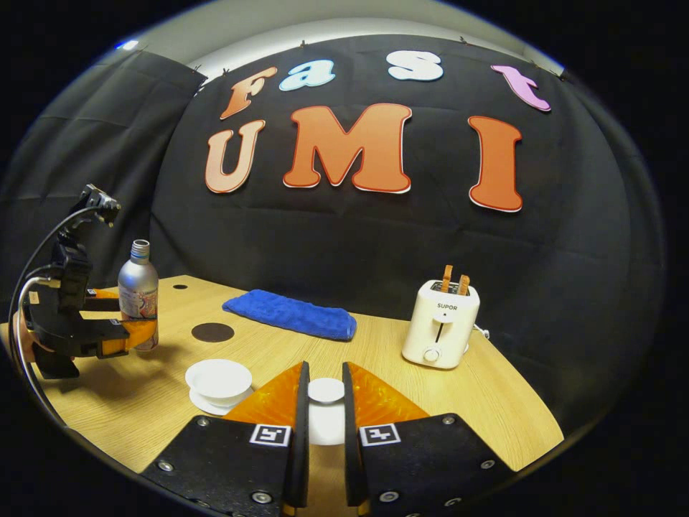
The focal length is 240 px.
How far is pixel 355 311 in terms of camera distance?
2.084 feet

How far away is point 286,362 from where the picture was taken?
36.2 centimetres

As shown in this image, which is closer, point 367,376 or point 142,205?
point 367,376

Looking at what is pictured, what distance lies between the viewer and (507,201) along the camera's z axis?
0.425 m

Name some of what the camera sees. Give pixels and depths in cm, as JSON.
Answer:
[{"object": "bottle", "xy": [138, 290], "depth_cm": 20.3}, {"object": "dark round coaster", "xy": [212, 332], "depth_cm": 41.3}, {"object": "teacup", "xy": [218, 378], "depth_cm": 21.0}, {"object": "wooden table", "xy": [471, 402], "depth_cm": 24.5}, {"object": "cream toaster", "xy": [440, 324], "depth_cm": 34.5}, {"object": "blue cloth", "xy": [290, 314], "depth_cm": 54.9}]

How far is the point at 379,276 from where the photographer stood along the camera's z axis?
0.594 m

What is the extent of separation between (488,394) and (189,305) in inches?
28.84

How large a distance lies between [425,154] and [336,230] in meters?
0.325

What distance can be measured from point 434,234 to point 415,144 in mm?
256

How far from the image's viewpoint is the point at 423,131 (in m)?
0.474

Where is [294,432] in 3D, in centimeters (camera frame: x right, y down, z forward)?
(-1.8, 8.1, 6.7)

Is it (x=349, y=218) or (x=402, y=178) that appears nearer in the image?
(x=402, y=178)

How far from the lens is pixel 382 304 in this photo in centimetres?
60.7

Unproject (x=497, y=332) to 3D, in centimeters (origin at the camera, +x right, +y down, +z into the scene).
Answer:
(42.1, 22.1, 49.2)

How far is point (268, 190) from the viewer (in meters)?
0.659

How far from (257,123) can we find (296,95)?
186 millimetres

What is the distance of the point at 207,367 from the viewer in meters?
0.217

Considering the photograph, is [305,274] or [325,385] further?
[305,274]
